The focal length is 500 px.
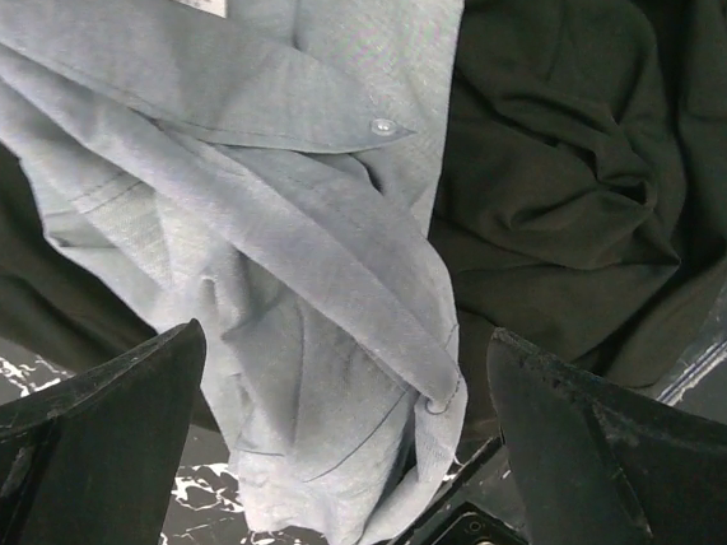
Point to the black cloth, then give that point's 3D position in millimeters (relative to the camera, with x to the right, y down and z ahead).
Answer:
[562,154], at (102, -61, 258)

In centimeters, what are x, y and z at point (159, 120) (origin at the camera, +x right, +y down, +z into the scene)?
(-7.8, -5.8, 18.7)

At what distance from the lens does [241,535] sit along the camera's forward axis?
1.232ft

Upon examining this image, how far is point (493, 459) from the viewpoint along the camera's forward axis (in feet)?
1.195

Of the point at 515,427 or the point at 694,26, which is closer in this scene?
the point at 515,427

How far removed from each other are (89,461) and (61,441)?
0.035 feet

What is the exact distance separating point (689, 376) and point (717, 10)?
226 millimetres

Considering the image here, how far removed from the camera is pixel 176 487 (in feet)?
1.182

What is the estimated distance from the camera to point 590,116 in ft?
0.866

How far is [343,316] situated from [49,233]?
0.194 m

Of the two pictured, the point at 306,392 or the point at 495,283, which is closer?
the point at 306,392

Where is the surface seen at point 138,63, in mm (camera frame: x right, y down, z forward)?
(-86, -79, 185)

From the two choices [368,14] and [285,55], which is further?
[368,14]

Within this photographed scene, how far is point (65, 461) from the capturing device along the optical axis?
76 mm

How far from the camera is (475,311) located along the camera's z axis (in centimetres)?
27.4

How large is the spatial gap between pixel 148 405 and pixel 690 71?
0.988 ft

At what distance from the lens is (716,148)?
0.272 metres

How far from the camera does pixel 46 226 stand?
260mm
